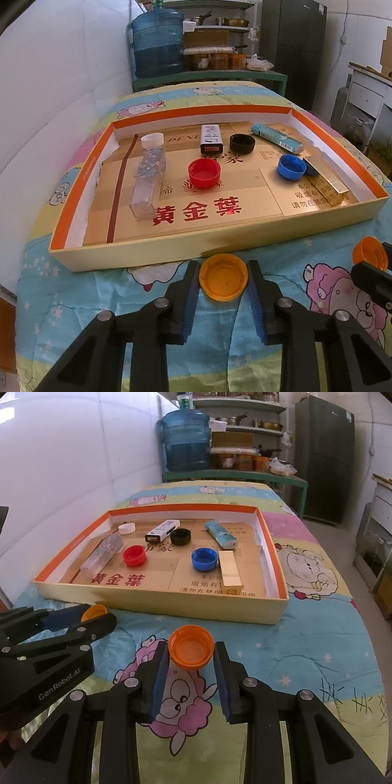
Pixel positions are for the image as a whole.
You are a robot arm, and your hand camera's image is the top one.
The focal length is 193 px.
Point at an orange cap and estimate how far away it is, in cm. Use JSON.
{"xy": [223, 278], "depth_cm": 12.0}
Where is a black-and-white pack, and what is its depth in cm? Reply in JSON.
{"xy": [211, 139], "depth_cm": 20.8}
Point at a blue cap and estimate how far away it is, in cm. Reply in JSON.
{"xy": [291, 166], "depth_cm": 19.7}
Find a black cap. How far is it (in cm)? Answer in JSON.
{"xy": [242, 144], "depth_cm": 22.2}
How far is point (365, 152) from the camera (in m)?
1.02
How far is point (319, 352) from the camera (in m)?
0.09
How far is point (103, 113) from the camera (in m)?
0.39
